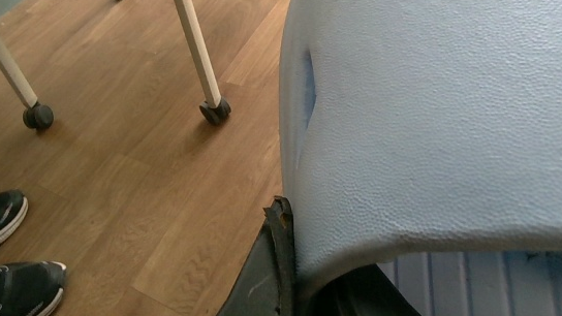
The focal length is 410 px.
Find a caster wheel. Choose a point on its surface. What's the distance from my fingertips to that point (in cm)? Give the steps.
Where the fingertips would meet: pixel (294, 211), depth ≈ 10.2 cm
Caster wheel: pixel (216, 116), depth ≈ 75.8 cm
Forward = object depth - fingertip depth = 75.8 - 10.2 = 65.6 cm
Right of the fingertips ≈ -8.5 cm
Down from the fingertips ≈ -3.6 cm
Distance = √(forward² + right² + down²) = √(65.6² + (-8.5)² + (-3.6)²) = 66.2 cm
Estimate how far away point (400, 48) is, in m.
0.071
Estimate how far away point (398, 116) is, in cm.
6.6
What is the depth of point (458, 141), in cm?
6.0
